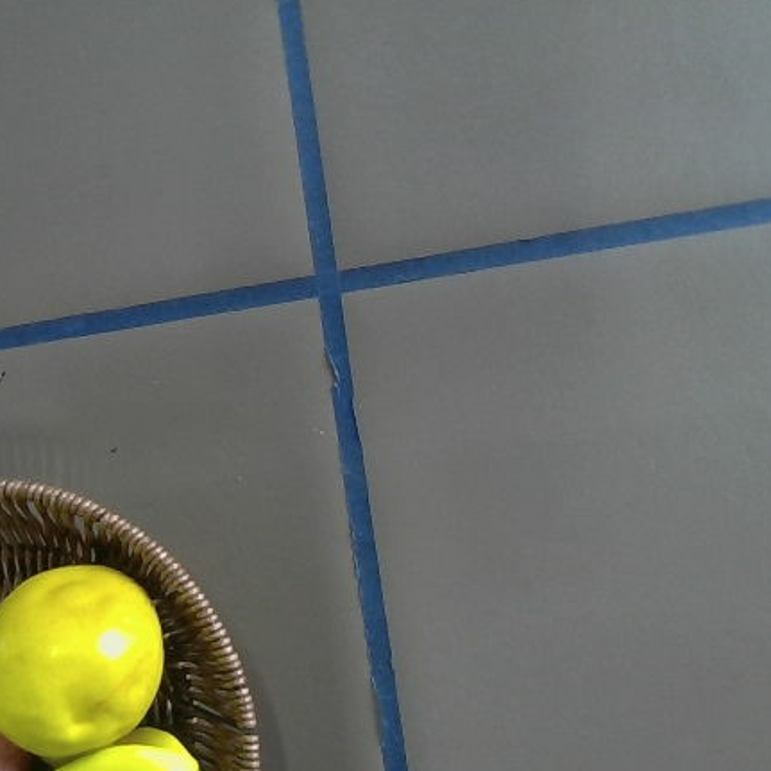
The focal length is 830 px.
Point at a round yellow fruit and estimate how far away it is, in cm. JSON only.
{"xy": [68, 675], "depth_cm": 30.0}
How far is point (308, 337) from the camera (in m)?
0.370
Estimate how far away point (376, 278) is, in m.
0.366
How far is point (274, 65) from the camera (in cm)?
37.2
